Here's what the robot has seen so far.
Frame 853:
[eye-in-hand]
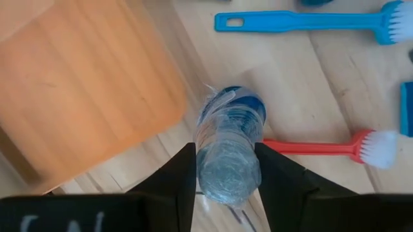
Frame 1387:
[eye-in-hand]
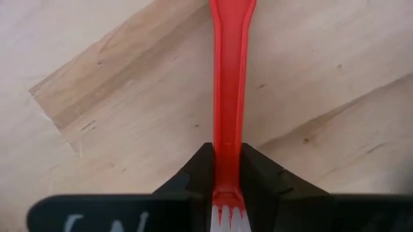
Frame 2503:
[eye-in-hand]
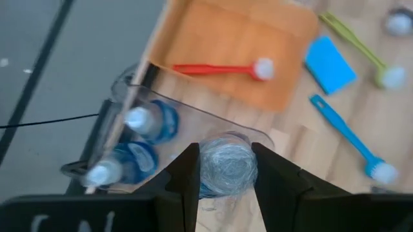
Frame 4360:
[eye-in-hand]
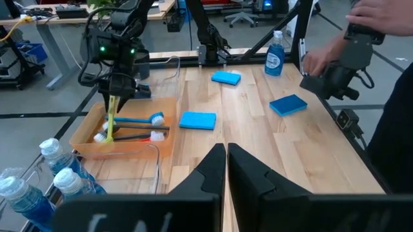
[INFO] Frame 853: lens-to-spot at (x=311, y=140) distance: 0.251 meters
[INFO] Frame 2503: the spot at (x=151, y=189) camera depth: 0.061 meters
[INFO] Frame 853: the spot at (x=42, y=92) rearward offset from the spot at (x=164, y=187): 0.193 meters
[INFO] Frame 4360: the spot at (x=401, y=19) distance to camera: 0.414 meters
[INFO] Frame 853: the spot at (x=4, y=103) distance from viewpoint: 0.261 meters
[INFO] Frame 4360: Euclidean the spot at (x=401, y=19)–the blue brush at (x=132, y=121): 0.689 meters
